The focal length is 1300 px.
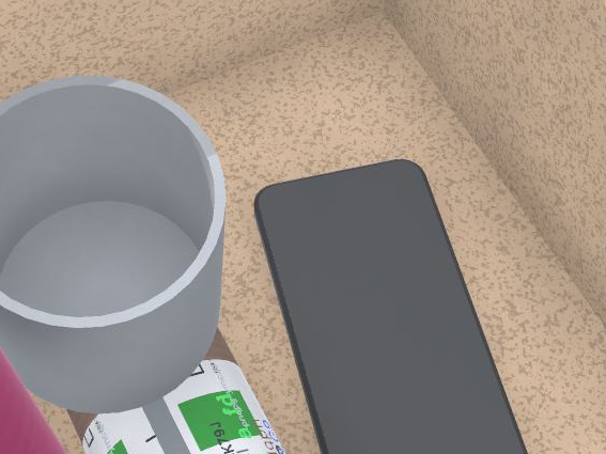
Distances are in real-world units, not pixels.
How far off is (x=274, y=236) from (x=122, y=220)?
0.291ft

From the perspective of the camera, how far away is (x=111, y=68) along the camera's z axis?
1.733ft

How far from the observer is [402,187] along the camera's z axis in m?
0.528

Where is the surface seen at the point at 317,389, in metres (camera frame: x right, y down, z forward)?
(0.006, 0.060, 0.480)

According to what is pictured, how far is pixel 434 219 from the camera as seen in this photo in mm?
520

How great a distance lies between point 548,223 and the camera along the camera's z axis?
20.31 inches

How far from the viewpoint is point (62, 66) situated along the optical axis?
513mm

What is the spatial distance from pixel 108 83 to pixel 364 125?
0.199m

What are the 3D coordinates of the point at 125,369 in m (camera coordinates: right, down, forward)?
(-0.052, 0.041, 0.380)

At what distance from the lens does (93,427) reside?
0.430 metres

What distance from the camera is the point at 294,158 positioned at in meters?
0.544

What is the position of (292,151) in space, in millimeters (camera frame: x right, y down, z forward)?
(-4, -32, 546)

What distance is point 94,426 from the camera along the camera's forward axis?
0.429 m

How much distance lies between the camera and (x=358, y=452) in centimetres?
46.8
